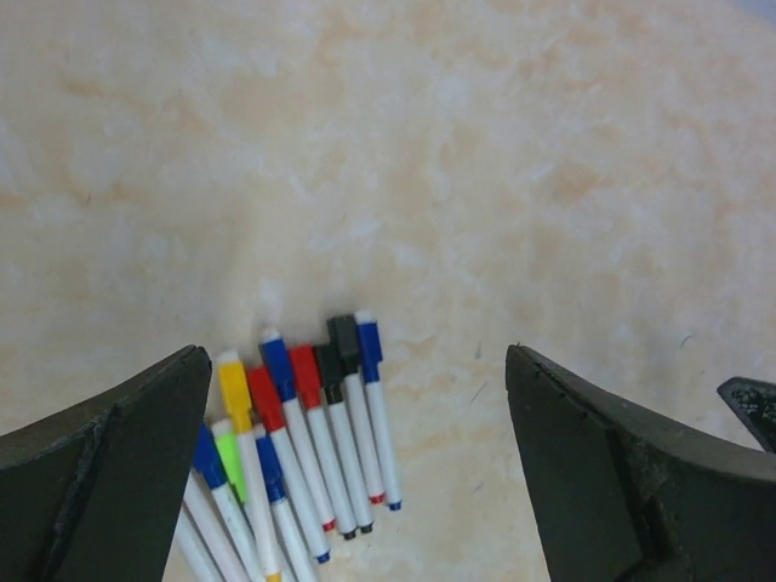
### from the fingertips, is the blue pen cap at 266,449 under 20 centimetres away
Yes

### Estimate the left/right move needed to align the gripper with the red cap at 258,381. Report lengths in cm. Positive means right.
-4.9

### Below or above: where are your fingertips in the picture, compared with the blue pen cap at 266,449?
Above

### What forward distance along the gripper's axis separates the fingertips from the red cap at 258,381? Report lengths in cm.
5.5

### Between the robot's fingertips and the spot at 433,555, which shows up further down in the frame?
The spot at 433,555

